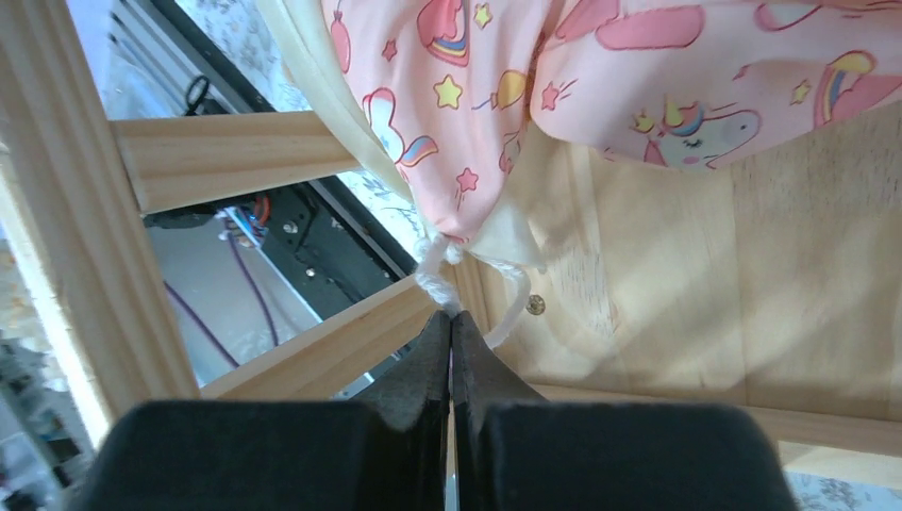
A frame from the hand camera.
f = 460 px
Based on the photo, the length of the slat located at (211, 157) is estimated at 6.9 centimetres.
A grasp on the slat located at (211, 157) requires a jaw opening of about 2.5 centimetres.
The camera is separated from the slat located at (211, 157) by 14.1 centimetres.
